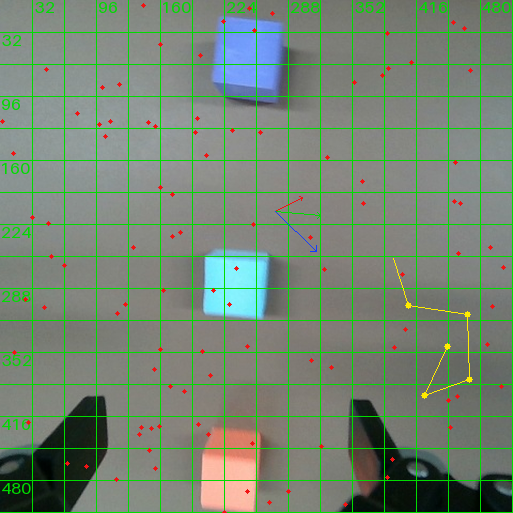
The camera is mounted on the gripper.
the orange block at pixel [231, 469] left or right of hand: left
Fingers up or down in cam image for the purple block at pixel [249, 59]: up
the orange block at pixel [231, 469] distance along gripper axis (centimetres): 27.1
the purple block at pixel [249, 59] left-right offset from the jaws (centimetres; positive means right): 0.4
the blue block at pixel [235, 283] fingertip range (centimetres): 26.0
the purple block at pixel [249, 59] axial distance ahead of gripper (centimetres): 24.9
